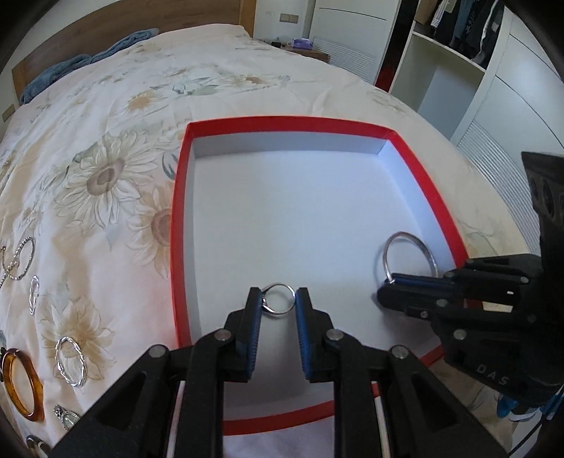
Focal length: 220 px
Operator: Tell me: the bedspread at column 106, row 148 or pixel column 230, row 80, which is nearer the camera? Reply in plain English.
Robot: Measured from the camera, the closer of the bedspread at column 106, row 148 and pixel column 230, row 80 is the bedspread at column 106, row 148.
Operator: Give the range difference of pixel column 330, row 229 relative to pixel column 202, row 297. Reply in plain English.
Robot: Pixel column 330, row 229 sits deeper in the scene than pixel column 202, row 297, by 3.8 cm.
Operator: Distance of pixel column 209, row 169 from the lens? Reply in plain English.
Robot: The z-distance from the camera to pixel column 209, row 169 is 17.1 cm.
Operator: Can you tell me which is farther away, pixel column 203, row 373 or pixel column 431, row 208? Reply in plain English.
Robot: Depth comparison of pixel column 203, row 373 and pixel column 431, row 208: the farther is pixel column 431, row 208.
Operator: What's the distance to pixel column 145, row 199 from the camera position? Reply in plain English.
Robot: Looking through the camera, pixel column 145, row 199 is about 15.1 cm away.
